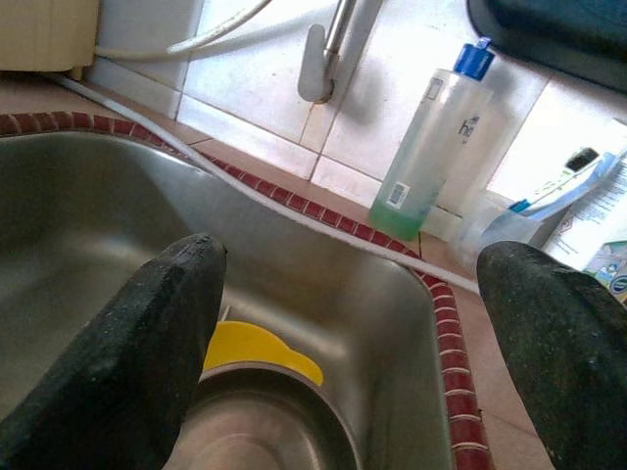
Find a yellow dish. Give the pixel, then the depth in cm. (257, 351), 36 cm
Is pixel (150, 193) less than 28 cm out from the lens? no
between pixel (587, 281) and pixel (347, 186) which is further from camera pixel (347, 186)
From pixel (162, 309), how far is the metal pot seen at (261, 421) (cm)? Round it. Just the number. 27
